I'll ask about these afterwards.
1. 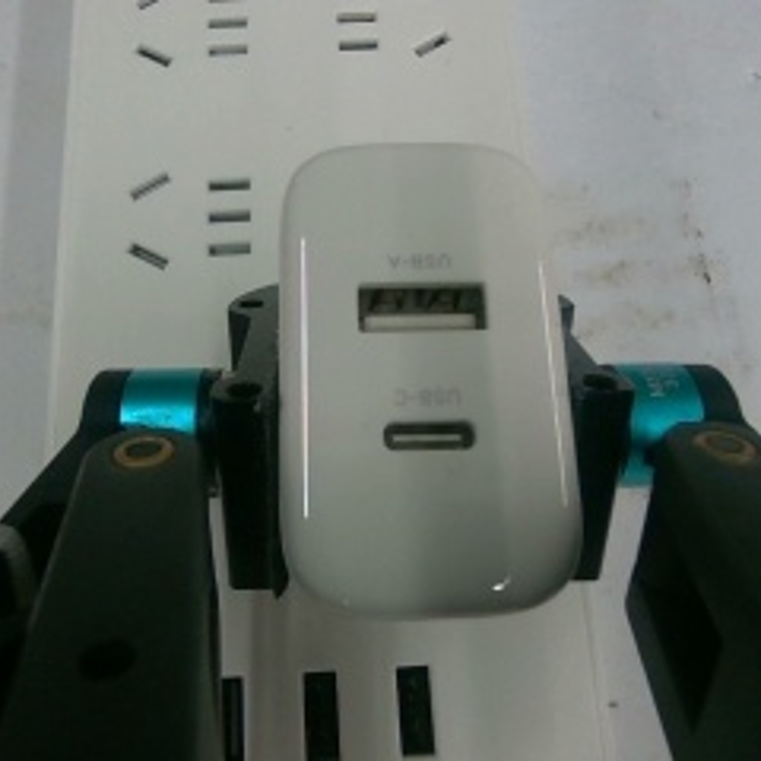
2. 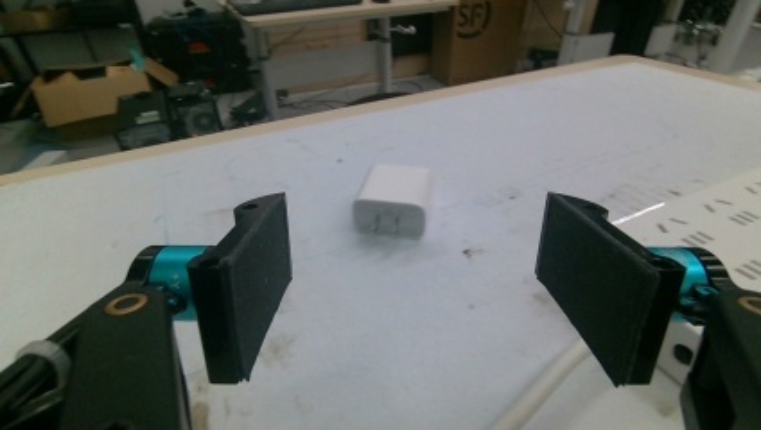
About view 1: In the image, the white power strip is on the left.
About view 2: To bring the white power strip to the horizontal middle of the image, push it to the left.
